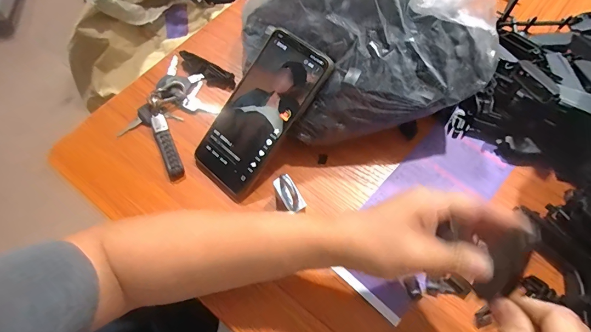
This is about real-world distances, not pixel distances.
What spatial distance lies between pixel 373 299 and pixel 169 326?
0.895 feet

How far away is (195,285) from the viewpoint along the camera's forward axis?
0.982 feet

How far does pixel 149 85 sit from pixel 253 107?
0.17 meters

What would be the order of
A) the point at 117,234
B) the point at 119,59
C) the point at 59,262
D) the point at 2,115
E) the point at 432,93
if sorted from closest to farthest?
the point at 59,262, the point at 117,234, the point at 432,93, the point at 119,59, the point at 2,115

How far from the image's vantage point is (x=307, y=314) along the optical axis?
1.094 feet

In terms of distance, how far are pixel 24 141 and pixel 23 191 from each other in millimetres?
256

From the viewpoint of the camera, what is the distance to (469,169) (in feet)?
1.31

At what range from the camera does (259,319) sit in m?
0.33

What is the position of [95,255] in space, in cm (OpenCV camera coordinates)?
(-15.0, 6.7, 27.2)

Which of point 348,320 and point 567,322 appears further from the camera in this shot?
point 348,320

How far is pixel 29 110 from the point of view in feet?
4.15

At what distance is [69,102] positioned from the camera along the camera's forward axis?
1.21m

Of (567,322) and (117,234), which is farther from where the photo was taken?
(117,234)

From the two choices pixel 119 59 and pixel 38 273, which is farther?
pixel 119 59

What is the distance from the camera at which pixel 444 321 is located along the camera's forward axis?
0.33 metres

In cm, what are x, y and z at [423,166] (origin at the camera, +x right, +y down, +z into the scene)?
(14.2, 0.0, 40.2)

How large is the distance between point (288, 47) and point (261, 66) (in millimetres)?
35

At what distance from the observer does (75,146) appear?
0.41 meters

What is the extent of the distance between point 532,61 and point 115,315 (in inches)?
19.15

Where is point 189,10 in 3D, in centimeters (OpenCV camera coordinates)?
(-25.8, -37.9, 88.2)

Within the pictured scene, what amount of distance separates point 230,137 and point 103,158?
16.0 centimetres

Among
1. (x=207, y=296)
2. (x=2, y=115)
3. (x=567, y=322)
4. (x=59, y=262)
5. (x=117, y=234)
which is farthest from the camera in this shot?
(x=2, y=115)

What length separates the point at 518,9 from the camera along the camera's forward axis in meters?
0.51
